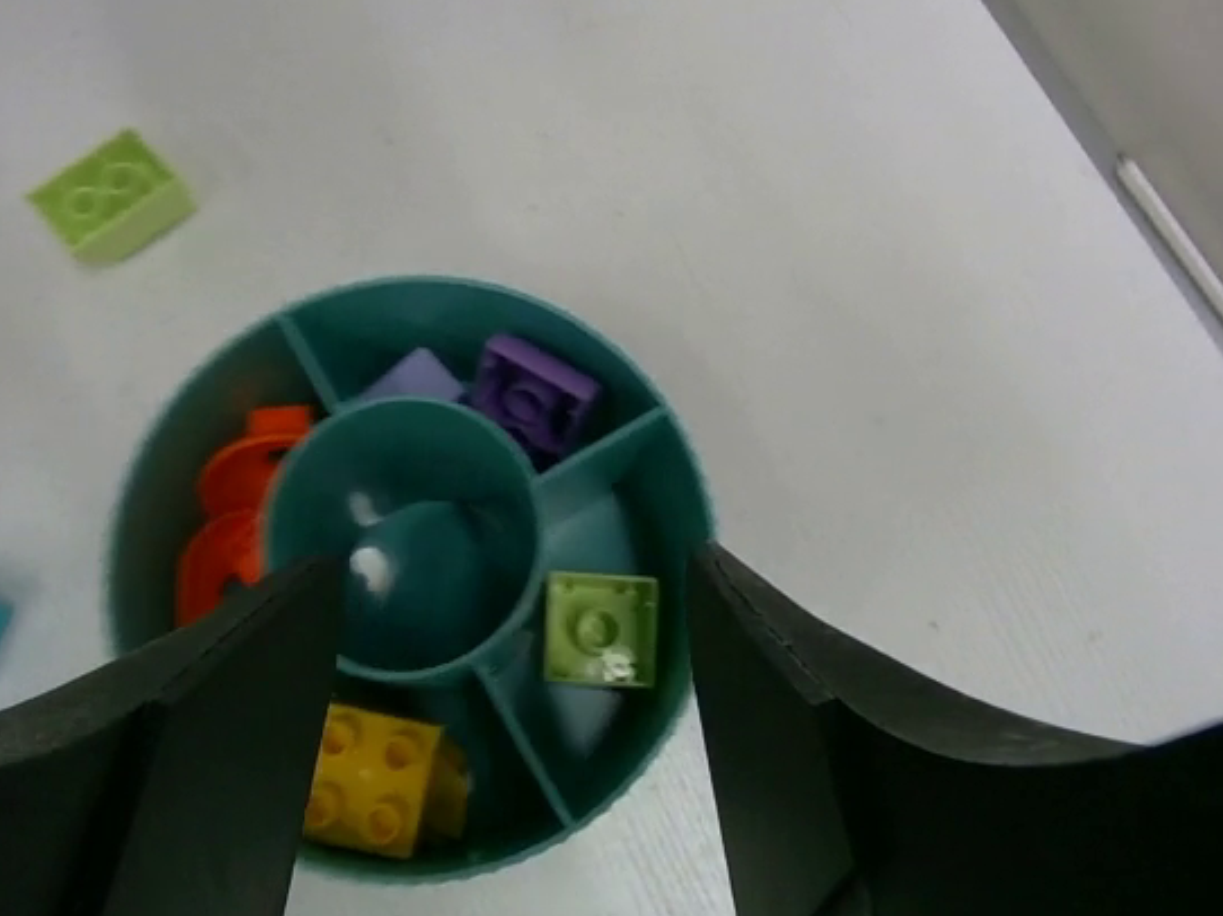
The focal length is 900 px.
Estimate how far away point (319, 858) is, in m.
0.203
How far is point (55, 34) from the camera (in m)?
0.370
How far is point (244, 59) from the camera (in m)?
0.370
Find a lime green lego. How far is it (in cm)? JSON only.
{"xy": [116, 199], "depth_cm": 32.8}
